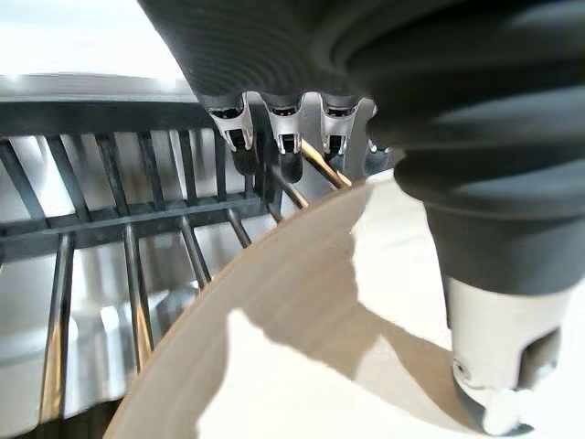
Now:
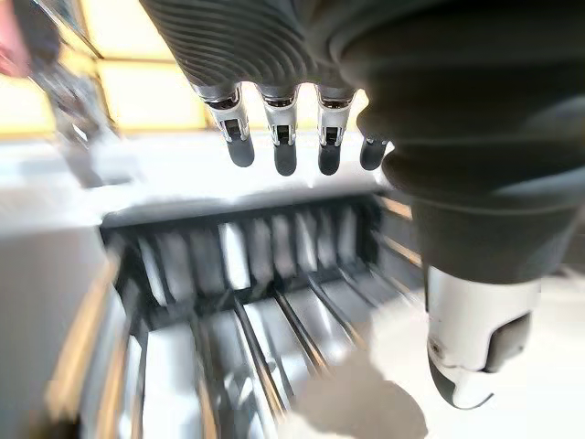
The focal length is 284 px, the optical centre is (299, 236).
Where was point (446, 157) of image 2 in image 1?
on the gripper
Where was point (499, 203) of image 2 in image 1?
on the gripper
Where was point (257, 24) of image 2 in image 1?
on the gripper
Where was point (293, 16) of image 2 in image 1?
on the gripper
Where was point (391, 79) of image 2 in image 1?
on the gripper
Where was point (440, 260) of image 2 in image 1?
on the gripper
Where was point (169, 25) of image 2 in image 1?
on the gripper
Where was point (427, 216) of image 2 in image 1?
on the gripper
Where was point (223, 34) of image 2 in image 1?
on the gripper
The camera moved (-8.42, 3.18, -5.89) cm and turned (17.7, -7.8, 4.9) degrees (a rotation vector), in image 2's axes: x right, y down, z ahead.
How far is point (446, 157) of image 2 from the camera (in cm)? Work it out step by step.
Same point in image 1: it moves with the camera, so can't triangulate
Depth ≈ 4.8 cm
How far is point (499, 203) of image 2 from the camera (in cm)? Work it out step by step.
Same point in image 1: it moves with the camera, so can't triangulate
Depth ≈ 4.4 cm
